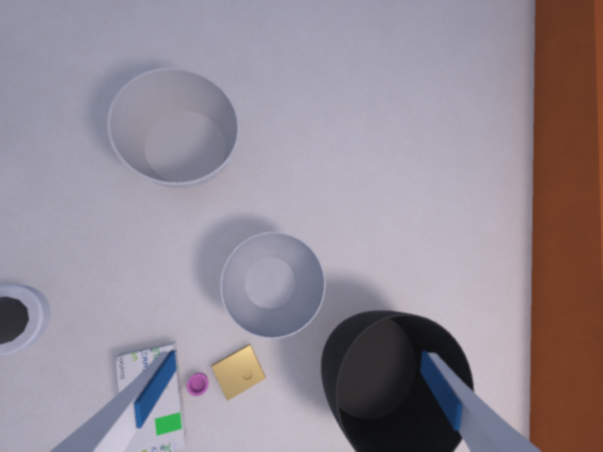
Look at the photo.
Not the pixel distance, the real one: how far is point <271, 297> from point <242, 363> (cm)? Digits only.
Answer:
10.6
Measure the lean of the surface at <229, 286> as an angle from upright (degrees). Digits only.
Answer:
23
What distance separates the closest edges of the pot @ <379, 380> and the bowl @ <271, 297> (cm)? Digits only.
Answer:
4.6
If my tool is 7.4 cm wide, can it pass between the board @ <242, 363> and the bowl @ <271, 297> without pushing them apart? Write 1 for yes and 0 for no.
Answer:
0
